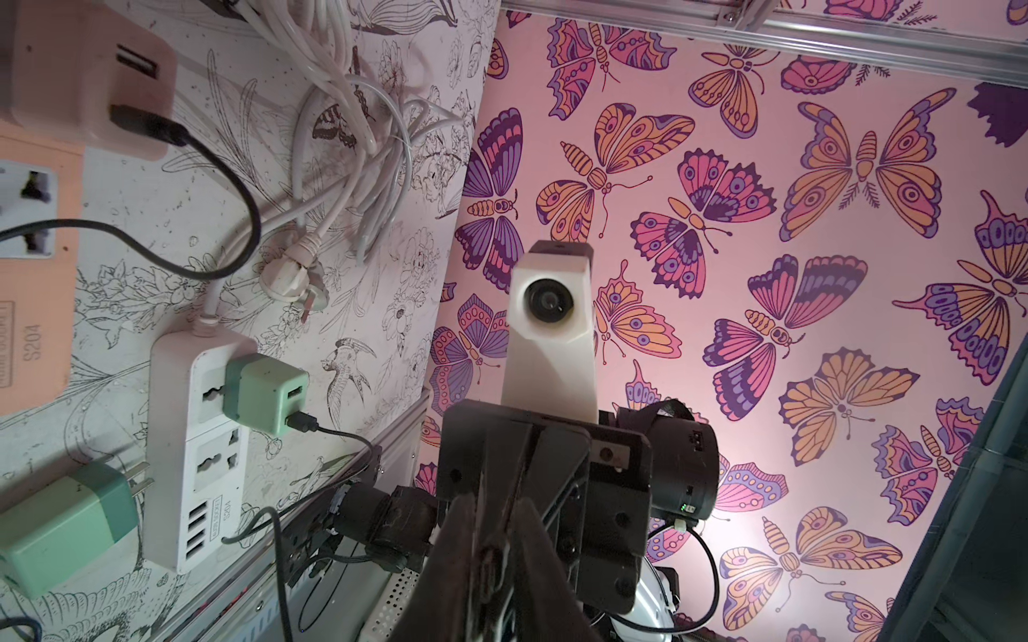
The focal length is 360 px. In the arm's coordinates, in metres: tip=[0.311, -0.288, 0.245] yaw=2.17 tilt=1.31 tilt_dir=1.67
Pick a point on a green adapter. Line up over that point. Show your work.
Green adapter: at (265, 386)
Where the gripper would land: left of the picture
Offset right in the picture ≈ 0.038 m
Offset up in the picture ≈ -0.109 m
Picture right, in the arm's axes = (cos(yaw), sin(yaw)) = (cos(2.17), sin(2.17)) = (-0.564, 0.826)
Picture up, in the arm's axes = (-sin(yaw), cos(yaw)) = (-0.826, -0.564)
Move = offset right * picture right + offset up * picture up = 0.038 * (-0.564, 0.826) + (-0.109) * (-0.826, -0.564) = (0.069, 0.093) m
Target = tip + move = (0.311, -0.288) + (0.069, 0.093) = (0.380, -0.195) m
Distance to move = sqrt(0.069^2 + 0.093^2) = 0.116 m
Already lined up (within 0.02 m)? 0.116 >= 0.02, so no
